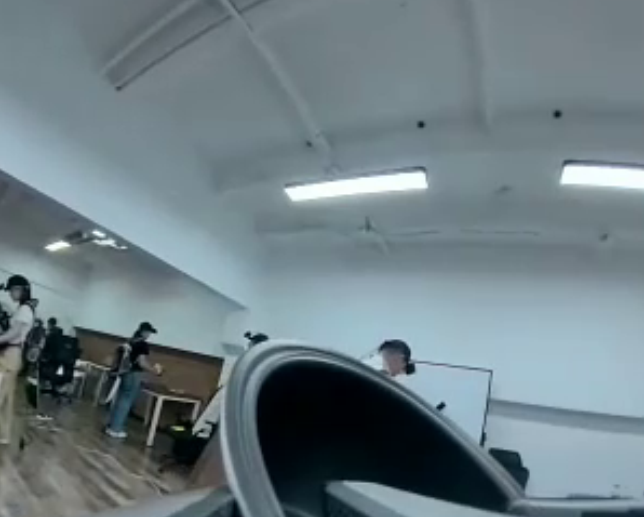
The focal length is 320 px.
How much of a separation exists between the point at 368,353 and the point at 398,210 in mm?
1552

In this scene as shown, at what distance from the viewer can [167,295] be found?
4861 mm

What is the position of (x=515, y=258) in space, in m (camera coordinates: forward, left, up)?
(3.264, -2.015, 0.054)

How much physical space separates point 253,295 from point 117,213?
2.068 meters

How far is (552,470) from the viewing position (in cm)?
230.0

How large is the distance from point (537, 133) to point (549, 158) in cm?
28.3

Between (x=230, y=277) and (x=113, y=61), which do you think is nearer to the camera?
(x=113, y=61)

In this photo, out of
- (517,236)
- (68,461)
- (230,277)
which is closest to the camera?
(68,461)

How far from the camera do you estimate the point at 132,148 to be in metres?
2.742

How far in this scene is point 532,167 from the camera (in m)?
2.651

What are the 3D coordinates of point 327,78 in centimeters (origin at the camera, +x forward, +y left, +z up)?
(249.8, -6.9, 141.1)

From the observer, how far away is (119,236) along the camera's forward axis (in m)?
2.604

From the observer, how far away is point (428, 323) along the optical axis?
10.781 feet

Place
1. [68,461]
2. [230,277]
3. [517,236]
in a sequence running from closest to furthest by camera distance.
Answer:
1. [68,461]
2. [517,236]
3. [230,277]

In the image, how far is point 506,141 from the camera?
2479 millimetres

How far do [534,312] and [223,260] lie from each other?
3.376m

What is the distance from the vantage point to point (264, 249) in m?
4.430

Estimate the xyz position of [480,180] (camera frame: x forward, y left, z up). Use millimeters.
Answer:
(2940, -1449, 736)

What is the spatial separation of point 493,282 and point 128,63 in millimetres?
3950

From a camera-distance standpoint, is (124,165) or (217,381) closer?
(124,165)

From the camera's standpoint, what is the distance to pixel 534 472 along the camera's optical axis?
7.705ft

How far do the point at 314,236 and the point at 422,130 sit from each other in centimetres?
181.0

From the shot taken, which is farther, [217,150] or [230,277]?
[230,277]
